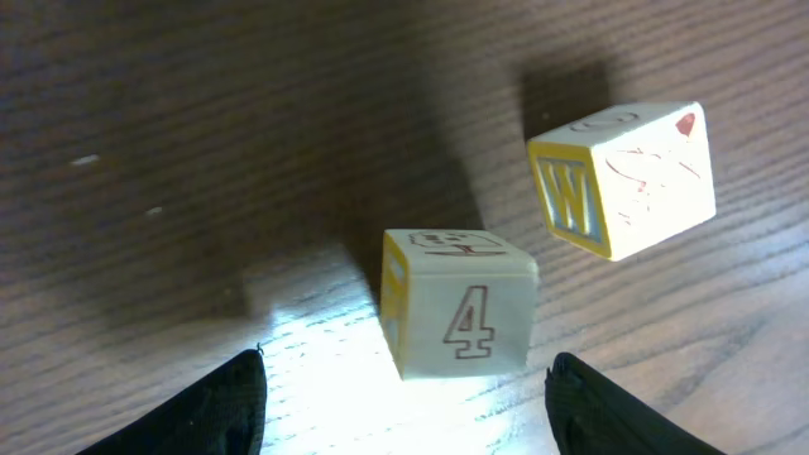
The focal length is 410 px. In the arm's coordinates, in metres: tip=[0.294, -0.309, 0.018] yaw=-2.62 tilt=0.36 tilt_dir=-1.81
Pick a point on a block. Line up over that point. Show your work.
Block: at (620, 163)
Going straight down, the gripper lands at: (403, 373)
Offset right in the picture ≈ 0.048 m
Offset up in the picture ≈ 0.049 m
Picture right, in the arm's axes = (cos(yaw), sin(yaw)) = (cos(-2.62), sin(-2.62)) = (-0.867, -0.498)
Picture up, in the arm's axes = (-sin(yaw), cos(yaw)) = (0.498, -0.867)
Move = offset right · picture right + offset up · picture up = 0.048 · (-0.867, -0.498) + 0.049 · (0.498, -0.867) = (-0.017, -0.066) m
Target = tip + move = (0.294, -0.309) + (-0.017, -0.066) = (0.277, -0.375) m
Distance to move = √((-0.017)² + (-0.066)²) = 0.068 m
Lined up before the move (within 0.02 m)? 0.068 ≥ 0.02, so no
